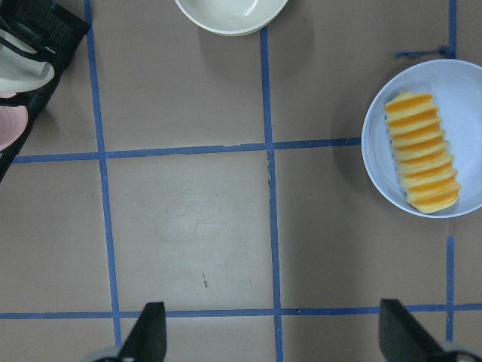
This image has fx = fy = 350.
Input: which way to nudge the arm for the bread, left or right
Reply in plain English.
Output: The bread? right.
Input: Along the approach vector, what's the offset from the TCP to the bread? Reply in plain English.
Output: Roughly 27.6 cm ahead of the tips.
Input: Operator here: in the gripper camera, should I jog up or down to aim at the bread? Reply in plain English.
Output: It has to go up to point at the bread.
